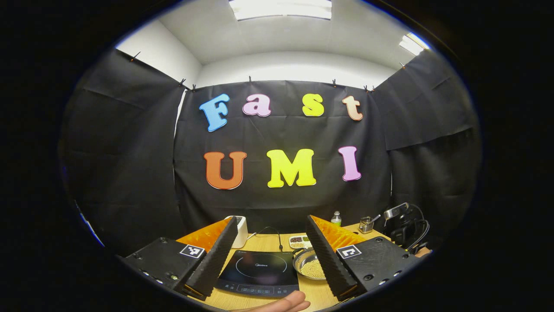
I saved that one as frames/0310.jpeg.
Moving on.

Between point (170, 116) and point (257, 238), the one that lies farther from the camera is point (170, 116).
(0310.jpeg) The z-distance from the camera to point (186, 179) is 86.2 centimetres.
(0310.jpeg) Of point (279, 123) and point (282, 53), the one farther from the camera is point (282, 53).
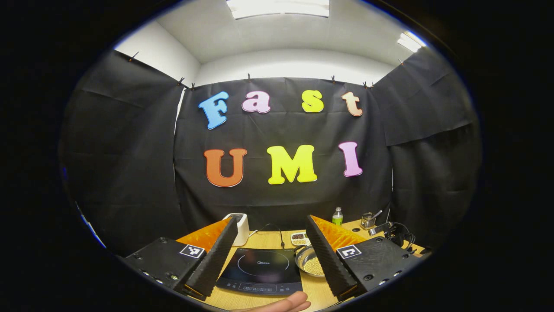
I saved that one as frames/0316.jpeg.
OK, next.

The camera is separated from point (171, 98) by 85.5 centimetres.
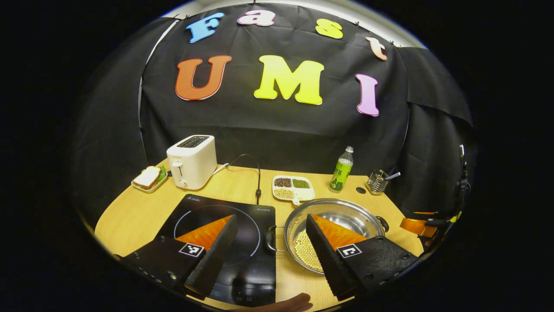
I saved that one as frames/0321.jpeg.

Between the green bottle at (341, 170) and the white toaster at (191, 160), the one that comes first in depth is the white toaster.
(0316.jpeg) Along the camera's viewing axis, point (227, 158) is 96.0 centimetres out.
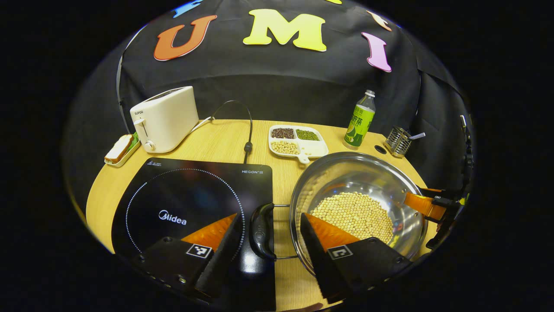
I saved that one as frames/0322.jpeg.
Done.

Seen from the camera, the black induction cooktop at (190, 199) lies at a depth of 16.0 centimetres.
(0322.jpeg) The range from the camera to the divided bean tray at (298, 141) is 34.3 centimetres.
